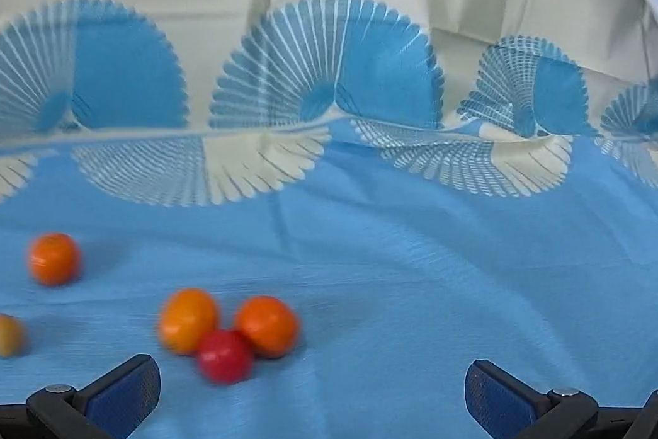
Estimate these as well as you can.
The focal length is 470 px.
If a line-scan sensor read this frame column by column starting from the left edge, which would it capture first, the round orange at 53,258 or the orange fruit at 190,312?
Answer: the round orange
If you sort the orange fruit at 190,312 and the round orange at 53,258 by negative x ascending, which is at index 0, the orange fruit at 190,312 or the round orange at 53,258?
Answer: the orange fruit
Going by the picture, should the red fruit at 225,352 be shifted left or right to make it more off-centre?
Answer: left
